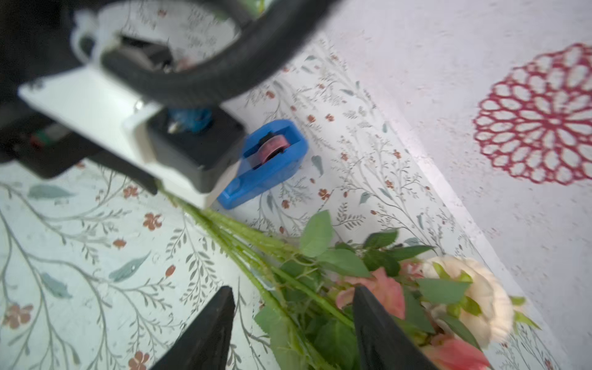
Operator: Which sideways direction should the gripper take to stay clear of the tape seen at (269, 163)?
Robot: right
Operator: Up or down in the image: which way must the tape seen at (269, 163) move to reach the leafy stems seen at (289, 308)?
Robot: down
